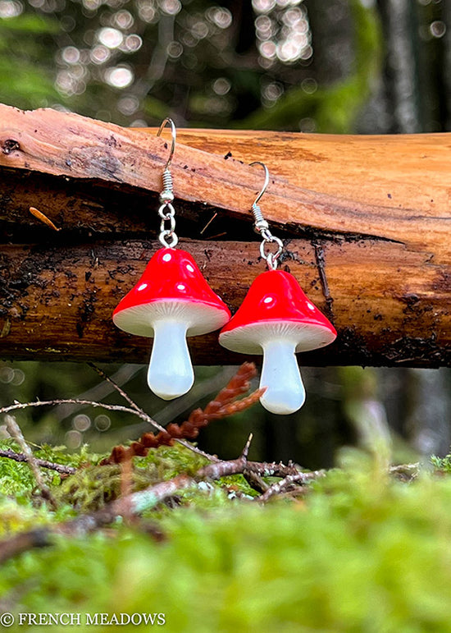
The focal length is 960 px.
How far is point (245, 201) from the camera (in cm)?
23.3
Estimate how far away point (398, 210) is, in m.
0.24
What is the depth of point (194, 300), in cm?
20.2
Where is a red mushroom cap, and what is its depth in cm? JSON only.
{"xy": [170, 296], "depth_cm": 20.0}
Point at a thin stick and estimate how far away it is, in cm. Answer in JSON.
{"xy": [146, 415], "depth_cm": 18.7}
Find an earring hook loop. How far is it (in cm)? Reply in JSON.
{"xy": [168, 194], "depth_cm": 22.2}
